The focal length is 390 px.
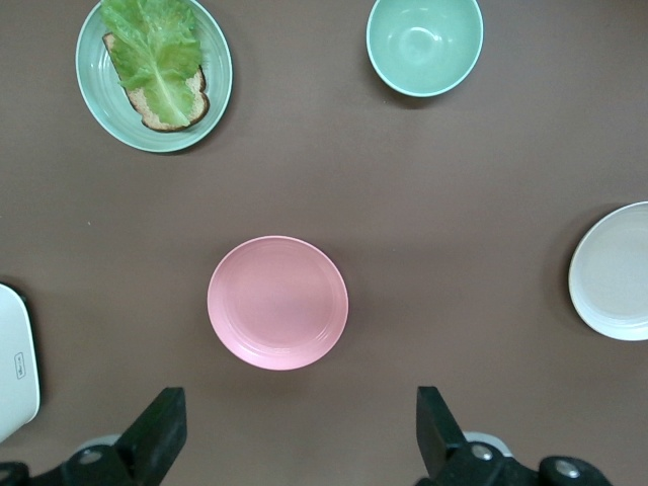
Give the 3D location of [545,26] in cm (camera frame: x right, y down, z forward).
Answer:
(27.4, -27.7, 48.9)

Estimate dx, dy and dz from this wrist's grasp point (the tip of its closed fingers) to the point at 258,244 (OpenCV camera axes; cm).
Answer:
(-8.4, -6.6, 38.0)

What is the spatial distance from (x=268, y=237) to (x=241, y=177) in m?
0.09

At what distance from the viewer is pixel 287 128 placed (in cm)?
52.3

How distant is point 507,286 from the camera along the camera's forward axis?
557 mm

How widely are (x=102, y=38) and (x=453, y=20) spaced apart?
1.450 feet

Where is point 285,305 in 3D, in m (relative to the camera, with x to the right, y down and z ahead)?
(-0.062, 0.084, 0.574)

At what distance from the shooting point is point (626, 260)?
21.15 inches

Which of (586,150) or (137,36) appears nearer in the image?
(137,36)

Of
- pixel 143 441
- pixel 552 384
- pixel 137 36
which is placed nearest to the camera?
pixel 143 441

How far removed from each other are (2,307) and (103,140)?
27.4 cm

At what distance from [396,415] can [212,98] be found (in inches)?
20.94

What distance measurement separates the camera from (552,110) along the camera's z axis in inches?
20.01

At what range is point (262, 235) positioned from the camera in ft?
1.82

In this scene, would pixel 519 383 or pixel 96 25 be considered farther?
pixel 519 383

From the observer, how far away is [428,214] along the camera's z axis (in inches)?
21.29

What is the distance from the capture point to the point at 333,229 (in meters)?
0.55

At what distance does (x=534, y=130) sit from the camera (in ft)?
1.69

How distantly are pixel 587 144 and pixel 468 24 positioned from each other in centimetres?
22.6

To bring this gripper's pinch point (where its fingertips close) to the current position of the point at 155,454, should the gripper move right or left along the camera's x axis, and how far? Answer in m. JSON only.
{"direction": "left", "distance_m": 0.044}

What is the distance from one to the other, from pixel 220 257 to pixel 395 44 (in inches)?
14.44

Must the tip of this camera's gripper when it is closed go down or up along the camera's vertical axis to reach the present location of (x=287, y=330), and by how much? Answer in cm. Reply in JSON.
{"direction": "down", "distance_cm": 6.1}

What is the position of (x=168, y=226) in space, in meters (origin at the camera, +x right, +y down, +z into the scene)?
(-0.226, -0.030, 0.557)

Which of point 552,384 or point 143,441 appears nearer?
point 143,441

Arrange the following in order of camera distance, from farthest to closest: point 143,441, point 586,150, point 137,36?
1. point 586,150
2. point 137,36
3. point 143,441

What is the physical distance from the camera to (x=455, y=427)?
0.12 meters

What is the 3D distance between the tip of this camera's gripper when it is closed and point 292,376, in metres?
0.46
